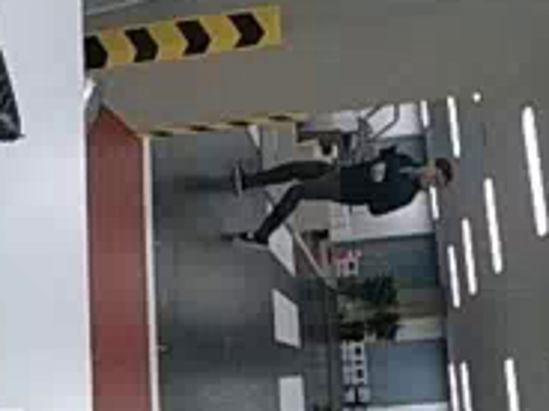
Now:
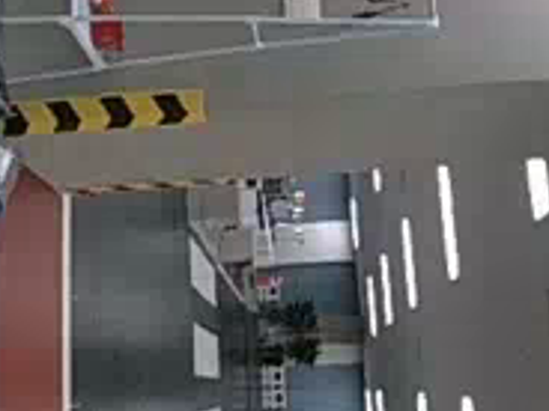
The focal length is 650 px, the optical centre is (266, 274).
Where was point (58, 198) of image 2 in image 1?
[138, 144]
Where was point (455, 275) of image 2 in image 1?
[543, 230]
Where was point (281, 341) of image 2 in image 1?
[361, 316]
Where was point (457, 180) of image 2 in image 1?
[544, 129]
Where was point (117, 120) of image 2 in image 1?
[194, 45]
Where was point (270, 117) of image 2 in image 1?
[348, 32]
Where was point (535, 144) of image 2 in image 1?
out of view
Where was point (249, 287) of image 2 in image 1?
[326, 261]
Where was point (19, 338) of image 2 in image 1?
[106, 274]
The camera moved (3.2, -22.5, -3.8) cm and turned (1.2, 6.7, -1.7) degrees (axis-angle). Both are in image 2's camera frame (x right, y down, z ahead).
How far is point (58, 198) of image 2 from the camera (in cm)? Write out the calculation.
In image 1: (138, 144)
Lens distortion: small
Corrected for the turn = (138, 144) rotated by (-1.2, -6.7, 1.7) degrees = (61, 149)
Shift in y = 149 − 198 = -49 px
Pixels from centre = 149 − 274 = -125 px
Depth = (focal length × move down − pixels from centre × move ahead) ÷ shift = (650 × (-22.5) − (-125) × (-3.8)) ÷ (-49) = (-14625 − 475) ÷ (-49) = -15100 ÷ (-49) = 308.2 cm
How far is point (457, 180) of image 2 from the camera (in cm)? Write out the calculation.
In image 1: (544, 129)
Lens distortion: small
Corrected for the turn = (544, 129) rotated by (-1.2, -6.7, 1.7) degrees = (461, 156)
Shift in y = 156 − 180 = -24 px
Pixels from centre = 156 − 274 = -118 px
Depth = (focal length × move down − pixels from centre × move ahead) ÷ shift = (650 × (-22.5) − (-118) × (-3.8)) ÷ (-24) = (-14625 − 448.4) ÷ (-24) = -15073.4 ÷ (-24) = 628.1 cm
